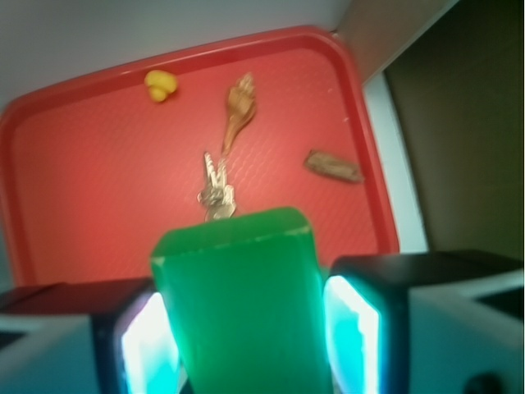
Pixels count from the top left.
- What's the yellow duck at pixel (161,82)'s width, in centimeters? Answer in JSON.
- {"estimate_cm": 3.1}
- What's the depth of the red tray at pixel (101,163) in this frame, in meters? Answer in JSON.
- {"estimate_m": 0.296}
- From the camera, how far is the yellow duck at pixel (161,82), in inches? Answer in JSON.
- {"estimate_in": 11.1}
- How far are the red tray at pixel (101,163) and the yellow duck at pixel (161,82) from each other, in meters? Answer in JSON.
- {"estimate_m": 0.111}
